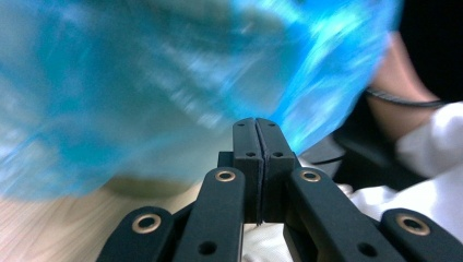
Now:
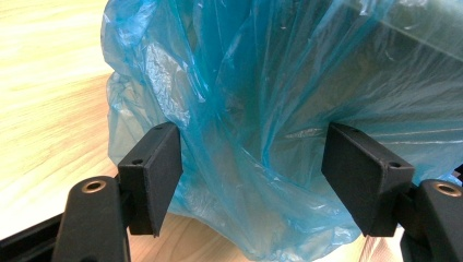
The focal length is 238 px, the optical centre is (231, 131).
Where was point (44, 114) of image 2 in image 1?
out of view
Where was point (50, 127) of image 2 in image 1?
out of view
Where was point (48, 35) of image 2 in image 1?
out of view
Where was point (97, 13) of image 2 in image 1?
out of view
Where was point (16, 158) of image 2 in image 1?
out of view
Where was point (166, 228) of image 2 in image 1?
[58, 197]
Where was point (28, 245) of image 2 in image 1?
on the gripper
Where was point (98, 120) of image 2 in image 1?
out of view
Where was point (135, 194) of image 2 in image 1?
on the gripper
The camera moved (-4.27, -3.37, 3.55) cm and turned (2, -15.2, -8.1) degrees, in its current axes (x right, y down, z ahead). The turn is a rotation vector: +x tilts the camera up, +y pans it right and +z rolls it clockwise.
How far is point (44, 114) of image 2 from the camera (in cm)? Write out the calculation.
Same point in image 1: out of view, so can't triangulate
Depth ≈ 22.4 cm
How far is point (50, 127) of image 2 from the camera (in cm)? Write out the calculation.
Same point in image 1: out of view, so can't triangulate
Depth ≈ 21.8 cm
